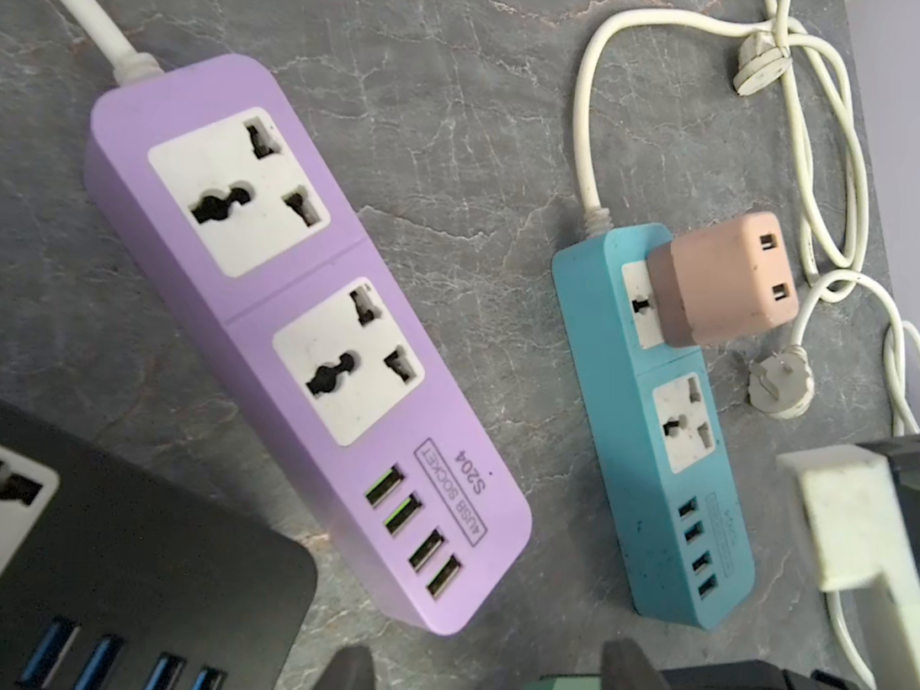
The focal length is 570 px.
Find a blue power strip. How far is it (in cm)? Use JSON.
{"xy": [644, 382], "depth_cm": 22.8}
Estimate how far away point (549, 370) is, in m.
0.24
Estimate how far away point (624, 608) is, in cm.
24.7
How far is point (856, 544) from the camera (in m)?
0.14
